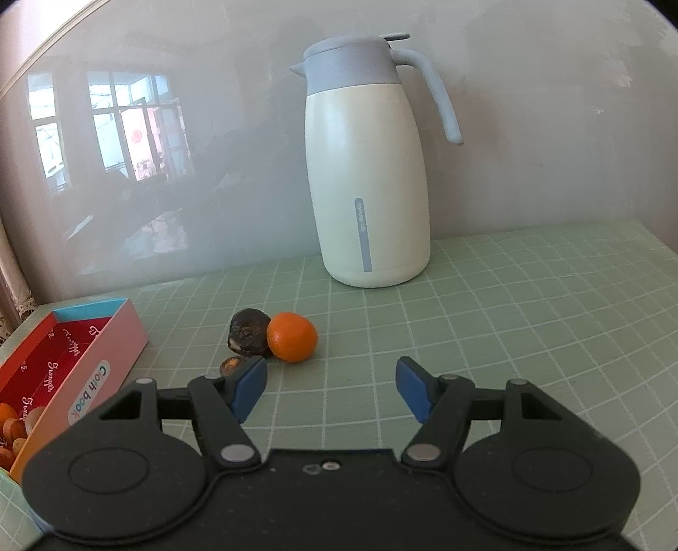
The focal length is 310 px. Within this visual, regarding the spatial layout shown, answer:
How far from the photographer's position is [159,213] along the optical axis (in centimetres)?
46.4

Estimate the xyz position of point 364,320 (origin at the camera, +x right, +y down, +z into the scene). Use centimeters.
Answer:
(3.3, 3.2, 31.0)

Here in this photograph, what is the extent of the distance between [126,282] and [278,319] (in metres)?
0.45

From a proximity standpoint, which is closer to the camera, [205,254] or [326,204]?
[326,204]

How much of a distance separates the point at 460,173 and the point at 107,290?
69.4cm

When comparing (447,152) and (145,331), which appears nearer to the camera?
(145,331)

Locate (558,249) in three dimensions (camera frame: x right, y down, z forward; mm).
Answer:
(315, -55, 353)

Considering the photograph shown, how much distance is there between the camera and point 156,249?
0.49 m

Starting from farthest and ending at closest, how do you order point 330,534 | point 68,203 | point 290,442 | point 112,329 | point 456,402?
point 68,203
point 112,329
point 290,442
point 456,402
point 330,534

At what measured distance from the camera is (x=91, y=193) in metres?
0.45

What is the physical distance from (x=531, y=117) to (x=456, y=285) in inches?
11.91

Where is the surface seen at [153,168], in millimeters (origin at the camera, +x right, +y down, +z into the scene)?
(-286, -194, 426)

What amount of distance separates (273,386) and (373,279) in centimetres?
16.0

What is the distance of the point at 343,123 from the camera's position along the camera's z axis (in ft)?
0.91

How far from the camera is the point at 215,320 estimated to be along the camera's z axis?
1.156ft

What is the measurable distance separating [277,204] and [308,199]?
0.154ft

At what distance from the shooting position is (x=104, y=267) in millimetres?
518

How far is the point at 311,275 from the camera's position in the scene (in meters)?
0.41

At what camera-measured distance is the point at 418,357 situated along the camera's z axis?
0.25 m

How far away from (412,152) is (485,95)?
0.20 m

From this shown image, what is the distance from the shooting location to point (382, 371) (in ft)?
0.81

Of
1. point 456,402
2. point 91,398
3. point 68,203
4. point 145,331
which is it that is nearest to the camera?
point 456,402
